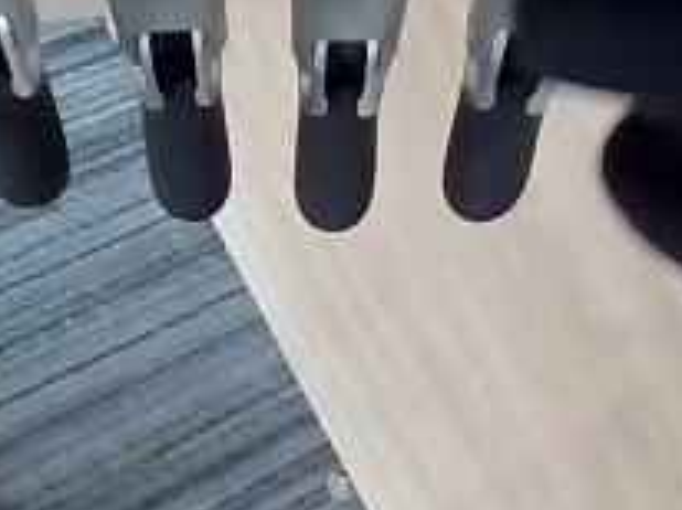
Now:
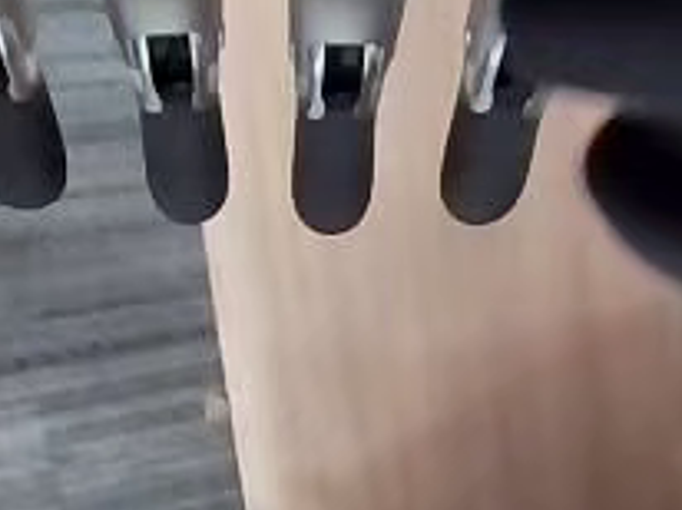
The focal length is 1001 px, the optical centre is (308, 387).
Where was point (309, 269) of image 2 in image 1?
[384, 323]
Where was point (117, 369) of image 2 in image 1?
[238, 480]
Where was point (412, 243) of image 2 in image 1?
[471, 266]
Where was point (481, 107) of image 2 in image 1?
on the gripper
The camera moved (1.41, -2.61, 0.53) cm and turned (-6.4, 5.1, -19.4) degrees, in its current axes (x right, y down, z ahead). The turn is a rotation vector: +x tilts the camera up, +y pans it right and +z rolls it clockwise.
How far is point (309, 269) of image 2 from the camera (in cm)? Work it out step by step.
In image 1: (384, 323)
Lens distortion: small
With the camera's turn undone = (384, 323) rotated by (6.4, -5.1, 19.4) degrees = (333, 226)
Shift in y = 226 − 269 = -43 px
Pixels from centre = 226 − 387 = -161 px
Depth = (focal length × move down − pixels from centre × move ahead) / shift = (1001 × (-2.61) − (-161) × 0.53) / (-43) = (-2612.61 − (-85.33)) / (-43) = -2527.28 / (-43) = 58.8 cm
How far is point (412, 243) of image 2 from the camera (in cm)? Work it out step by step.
In image 1: (471, 266)
Lens distortion: small
With the camera's turn undone = (471, 266) rotated by (6.4, -5.1, 19.4) degrees = (434, 202)
Shift in y = 202 − 243 = -41 px
Pixels from centre = 202 − 387 = -185 px
Depth = (focal length × move down − pixels from centre × move ahead) / shift = (1001 × (-2.61) − (-185) × 0.53) / (-41) = (-2612.61 − (-98.05)) / (-41) = -2514.56 / (-41) = 61.3 cm
